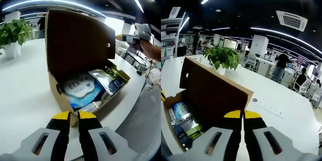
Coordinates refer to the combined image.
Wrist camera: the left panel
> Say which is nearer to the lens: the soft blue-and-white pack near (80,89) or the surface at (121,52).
soft blue-and-white pack near (80,89)
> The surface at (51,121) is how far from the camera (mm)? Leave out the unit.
72
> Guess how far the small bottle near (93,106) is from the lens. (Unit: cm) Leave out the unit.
19.8
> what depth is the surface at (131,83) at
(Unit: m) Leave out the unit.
0.411
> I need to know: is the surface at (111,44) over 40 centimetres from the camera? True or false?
False
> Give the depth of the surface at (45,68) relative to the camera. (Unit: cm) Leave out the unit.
31.8
